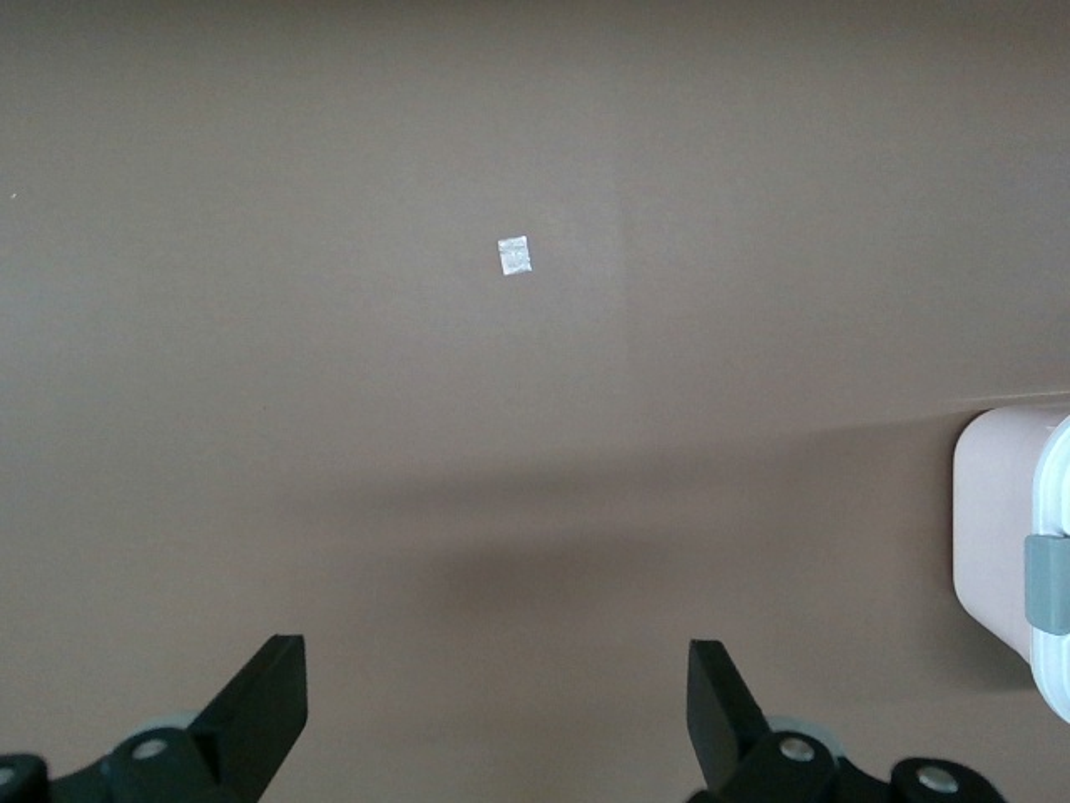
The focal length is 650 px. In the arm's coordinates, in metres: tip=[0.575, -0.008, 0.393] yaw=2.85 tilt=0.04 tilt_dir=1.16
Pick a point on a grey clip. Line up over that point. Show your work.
Grey clip: pixel (1045, 551)
Going straight down, the gripper lands at: (530, 424)
Gap right in the picture: about 0.337 m
Gap up in the picture: about -0.070 m
Picture right, in the arm's axes = (cos(yaw), sin(yaw)) = (cos(2.85), sin(2.85)) = (-0.958, 0.287)
Picture up, in the arm's axes = (-sin(yaw), cos(yaw)) = (-0.287, -0.958)
Move = gap right * picture right + gap up * picture up = 0.337 * (-0.958, 0.287) + (-0.070) * (-0.287, -0.958) = (-0.303, 0.164) m
Target = tip + move = (0.575, -0.008) + (-0.303, 0.164) = (0.272, 0.156) m
Length of the move = sqrt((-0.303)^2 + 0.164^2) = 0.345 m
Lined up before moving (within 0.02 m)? 0.345 >= 0.02, so no
